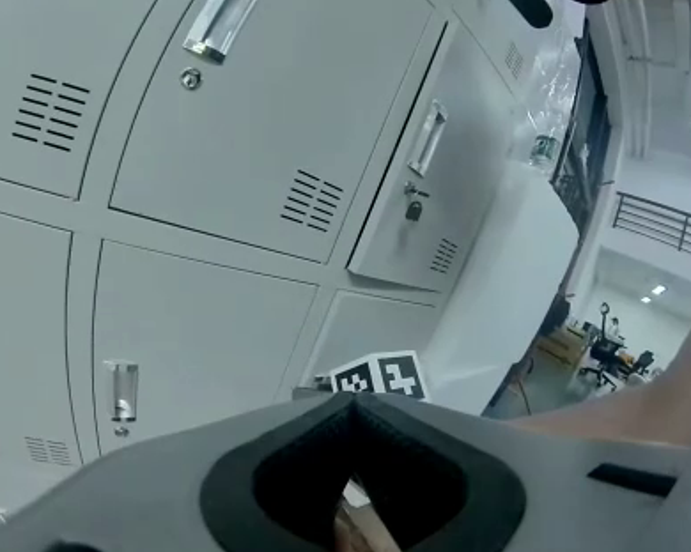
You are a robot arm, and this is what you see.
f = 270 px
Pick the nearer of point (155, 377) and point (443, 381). Point (155, 377) and point (443, 381) differ in depth, and the closer of them is point (155, 377).
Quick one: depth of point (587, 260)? From the look of it, point (587, 260) is 357.7 cm from the camera.
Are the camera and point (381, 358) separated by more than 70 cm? no
